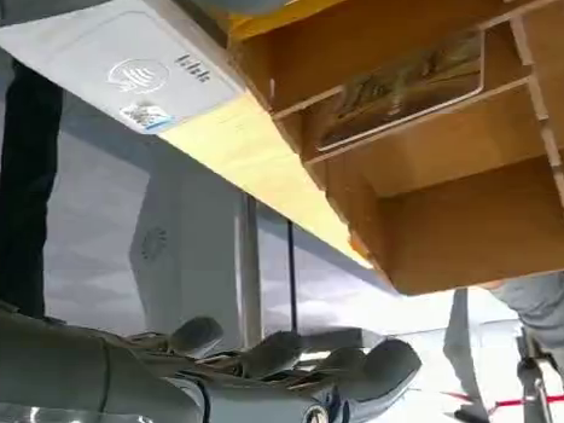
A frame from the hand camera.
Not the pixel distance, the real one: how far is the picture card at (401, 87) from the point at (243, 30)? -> 0.07 m.
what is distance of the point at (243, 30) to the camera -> 0.22 m.
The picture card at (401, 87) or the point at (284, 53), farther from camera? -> The point at (284, 53).
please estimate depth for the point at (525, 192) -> 0.29 m.
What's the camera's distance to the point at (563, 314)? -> 0.80 m.
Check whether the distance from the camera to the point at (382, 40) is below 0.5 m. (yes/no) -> Yes.
